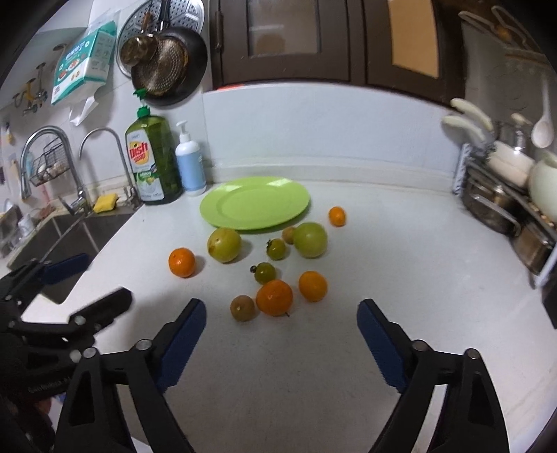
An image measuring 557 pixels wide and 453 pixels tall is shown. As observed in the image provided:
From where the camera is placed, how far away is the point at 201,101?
423 mm

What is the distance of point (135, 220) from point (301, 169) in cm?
42.4

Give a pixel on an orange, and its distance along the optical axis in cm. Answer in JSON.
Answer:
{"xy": [182, 261], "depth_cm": 26.5}

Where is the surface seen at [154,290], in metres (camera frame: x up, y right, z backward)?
(-0.072, -0.180, -0.261)

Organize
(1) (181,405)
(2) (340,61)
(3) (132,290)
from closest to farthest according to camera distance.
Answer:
(1) (181,405)
(3) (132,290)
(2) (340,61)

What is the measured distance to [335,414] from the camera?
0.14 meters

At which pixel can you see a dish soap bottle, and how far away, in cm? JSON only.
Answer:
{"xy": [153, 160], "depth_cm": 39.8}

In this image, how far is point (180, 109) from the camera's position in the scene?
1.421 ft

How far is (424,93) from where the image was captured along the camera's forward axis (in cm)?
40.0

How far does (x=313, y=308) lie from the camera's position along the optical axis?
9.38 inches

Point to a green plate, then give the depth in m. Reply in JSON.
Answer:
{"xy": [253, 202], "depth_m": 0.439}

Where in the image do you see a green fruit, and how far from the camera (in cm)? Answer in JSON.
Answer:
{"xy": [309, 240], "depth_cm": 28.2}

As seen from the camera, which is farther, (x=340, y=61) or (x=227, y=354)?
(x=340, y=61)

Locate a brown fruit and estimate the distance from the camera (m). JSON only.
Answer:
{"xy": [242, 308], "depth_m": 0.219}

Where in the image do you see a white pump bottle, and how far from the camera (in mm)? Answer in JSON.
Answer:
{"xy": [189, 167], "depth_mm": 443}

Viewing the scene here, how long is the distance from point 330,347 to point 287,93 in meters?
0.49

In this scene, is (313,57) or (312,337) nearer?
(312,337)

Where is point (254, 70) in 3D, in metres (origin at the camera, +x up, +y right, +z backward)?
(0.436, -0.069, -0.426)

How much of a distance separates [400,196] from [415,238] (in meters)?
0.17

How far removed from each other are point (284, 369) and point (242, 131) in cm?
49.9

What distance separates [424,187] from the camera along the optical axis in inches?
19.75

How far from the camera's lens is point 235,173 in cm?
53.0

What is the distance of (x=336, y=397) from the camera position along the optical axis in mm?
154
